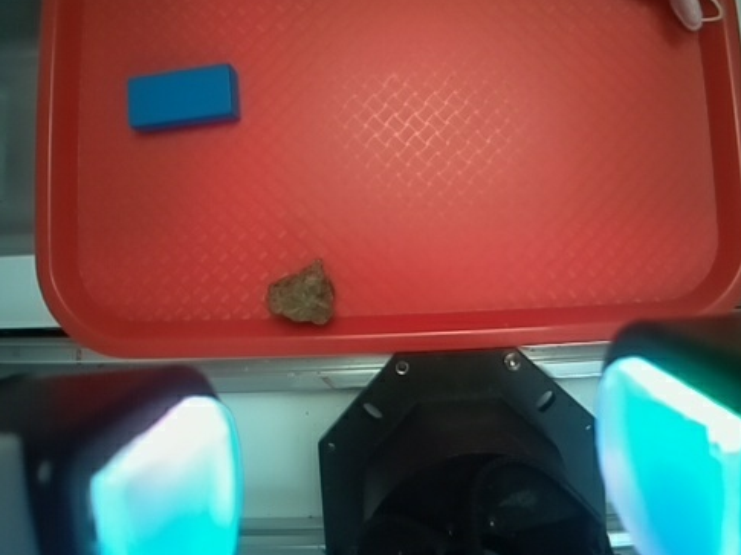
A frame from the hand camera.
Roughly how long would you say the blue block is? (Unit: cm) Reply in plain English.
Taking its longest dimension, the blue block measures about 6.6cm.
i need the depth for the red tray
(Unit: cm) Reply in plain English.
The red tray has a depth from the camera of 28.8cm.
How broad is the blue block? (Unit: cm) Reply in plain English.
The breadth of the blue block is about 3.3cm.
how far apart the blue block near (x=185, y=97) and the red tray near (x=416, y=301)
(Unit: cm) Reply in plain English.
Taking depth into account, the blue block and the red tray are 17.9cm apart.
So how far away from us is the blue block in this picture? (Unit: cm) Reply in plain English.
From the viewpoint of this photo, the blue block is 28.9cm away.
